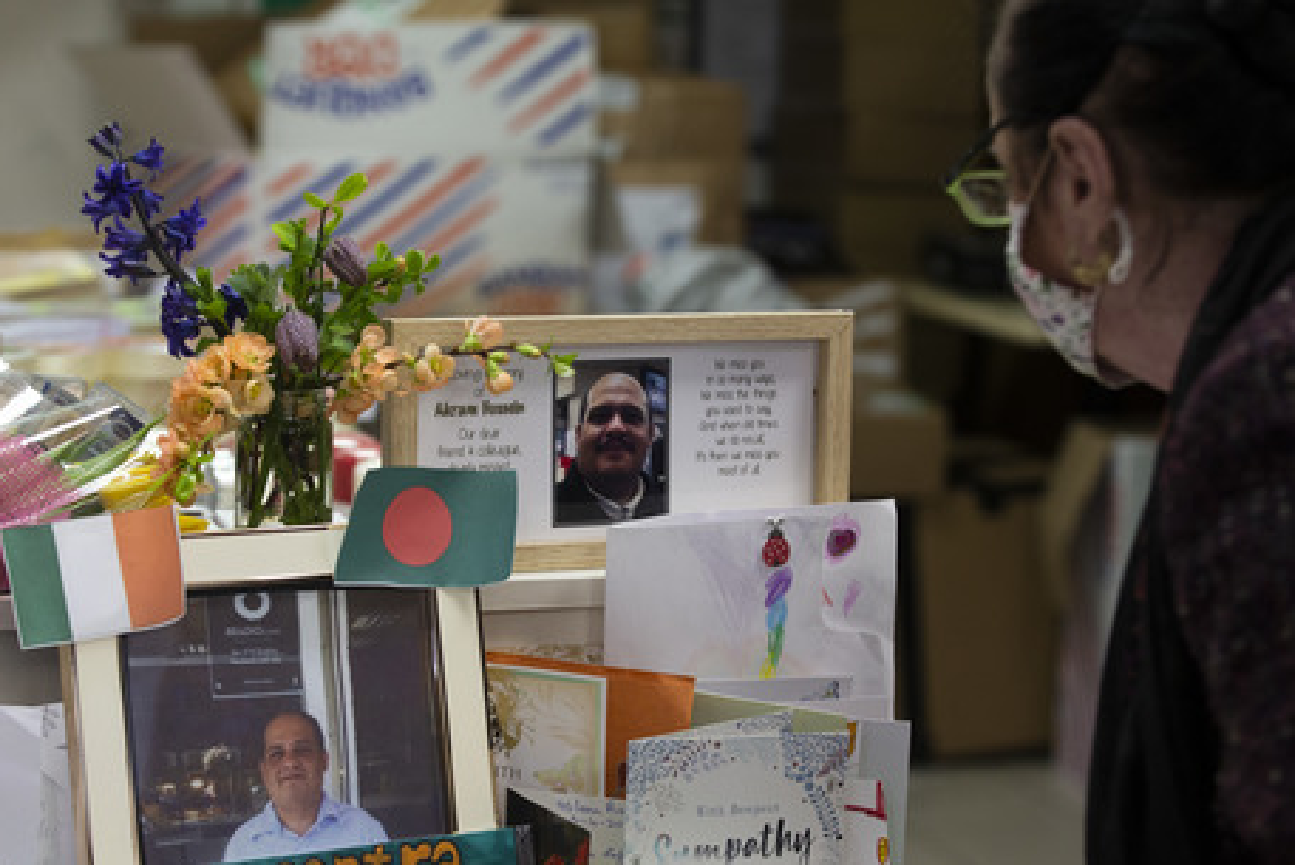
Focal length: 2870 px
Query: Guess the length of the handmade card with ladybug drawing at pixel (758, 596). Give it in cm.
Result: 20
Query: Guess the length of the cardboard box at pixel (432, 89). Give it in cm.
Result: 46
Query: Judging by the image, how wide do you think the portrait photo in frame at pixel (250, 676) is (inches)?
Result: 9
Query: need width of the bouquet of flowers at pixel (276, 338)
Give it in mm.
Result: 303
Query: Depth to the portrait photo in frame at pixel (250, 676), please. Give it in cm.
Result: 186
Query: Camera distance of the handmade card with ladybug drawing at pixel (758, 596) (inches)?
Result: 79
